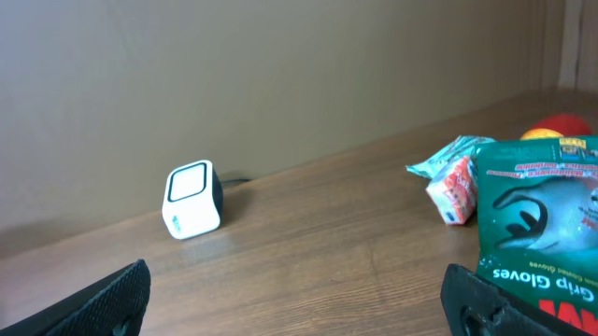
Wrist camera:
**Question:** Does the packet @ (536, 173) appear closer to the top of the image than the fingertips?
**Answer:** yes

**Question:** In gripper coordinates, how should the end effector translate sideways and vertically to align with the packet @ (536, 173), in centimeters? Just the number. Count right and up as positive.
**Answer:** [+25.1, -6.5]

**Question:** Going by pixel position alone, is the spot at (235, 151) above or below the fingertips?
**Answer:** above

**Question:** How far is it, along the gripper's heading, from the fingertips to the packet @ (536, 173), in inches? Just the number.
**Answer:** 8.4

